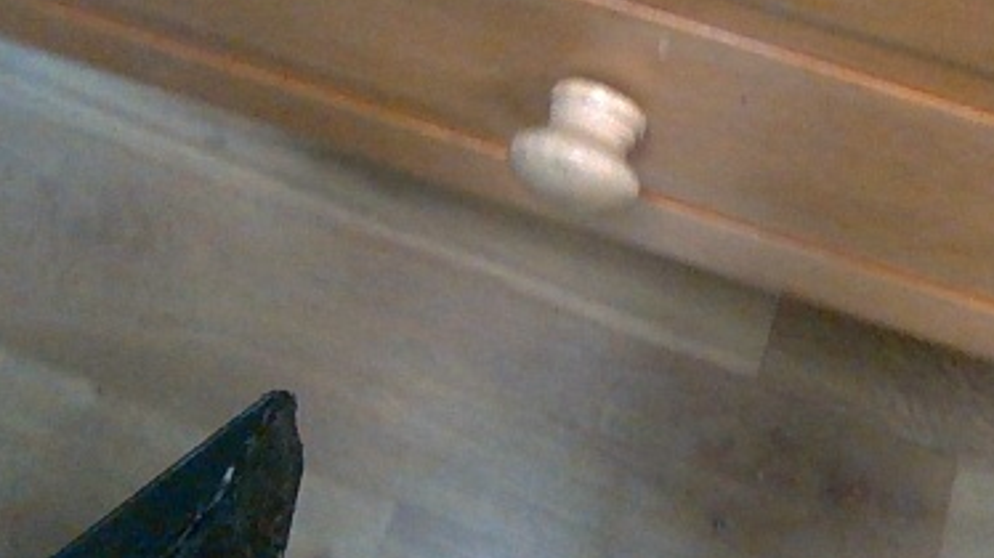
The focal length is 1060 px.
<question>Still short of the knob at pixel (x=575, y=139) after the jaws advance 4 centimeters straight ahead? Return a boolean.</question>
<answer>True</answer>
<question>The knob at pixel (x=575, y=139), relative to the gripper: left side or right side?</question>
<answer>Left.</answer>
